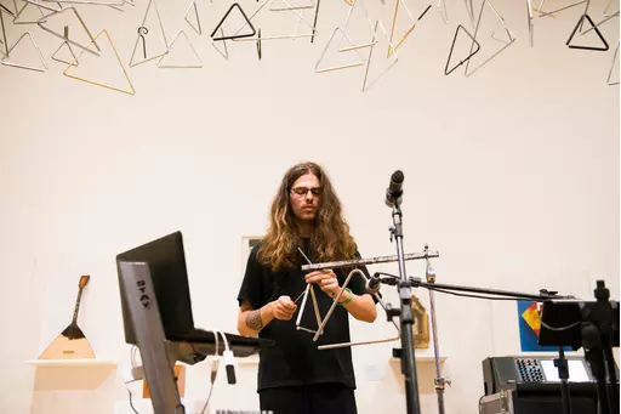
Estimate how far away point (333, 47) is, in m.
3.696
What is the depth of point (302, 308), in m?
1.948
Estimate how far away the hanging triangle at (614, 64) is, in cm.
363.3
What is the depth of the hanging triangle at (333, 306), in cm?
182.1
